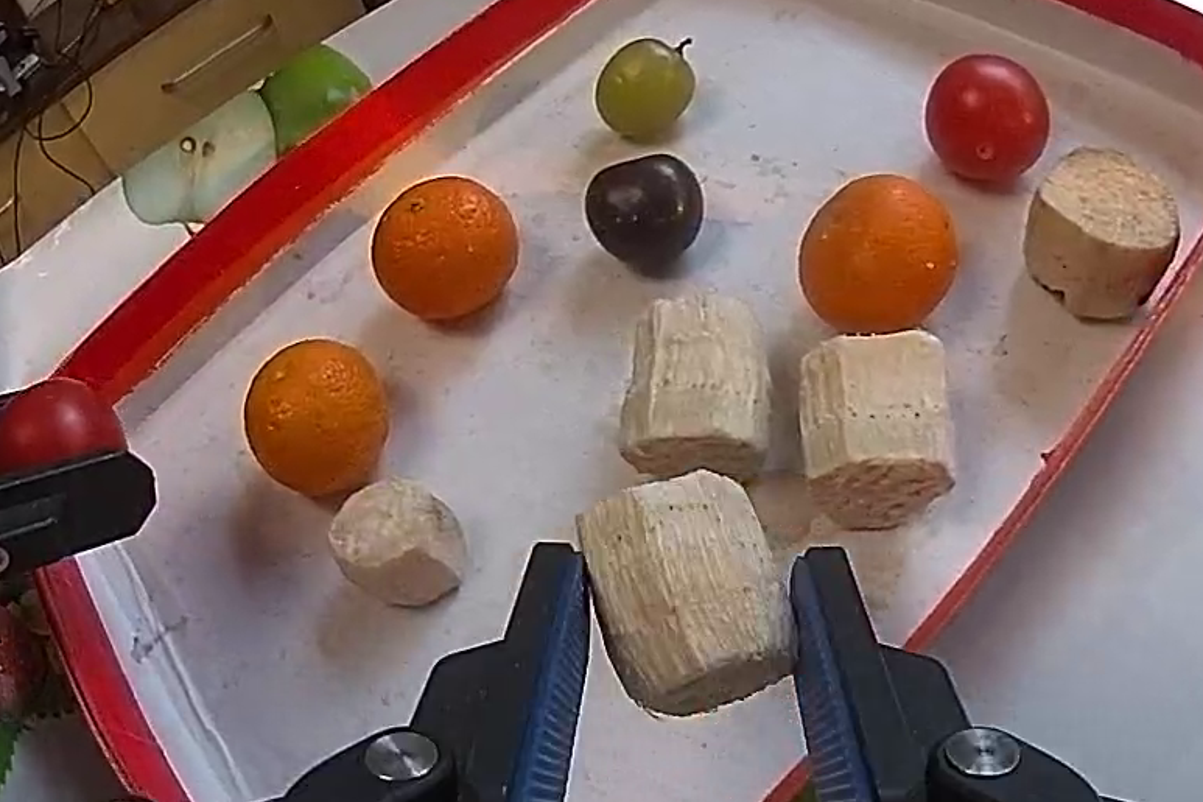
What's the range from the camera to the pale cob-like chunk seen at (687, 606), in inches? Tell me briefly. The pale cob-like chunk seen at (687, 606) is at a depth of 4.3 inches.
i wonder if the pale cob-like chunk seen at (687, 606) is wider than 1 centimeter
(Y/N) Y
